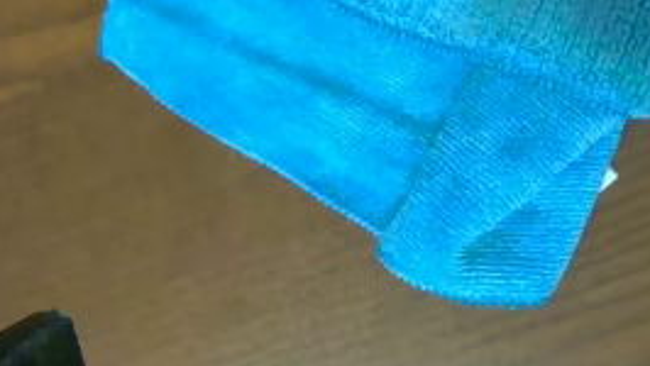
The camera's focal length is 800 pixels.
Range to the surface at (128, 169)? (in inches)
12.2in.
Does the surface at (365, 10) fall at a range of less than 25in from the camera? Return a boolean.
True
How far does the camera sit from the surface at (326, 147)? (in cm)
27.9cm.
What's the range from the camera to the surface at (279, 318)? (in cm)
28.5cm.
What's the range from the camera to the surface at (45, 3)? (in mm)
330mm.
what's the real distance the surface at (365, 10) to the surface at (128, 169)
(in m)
0.108m.
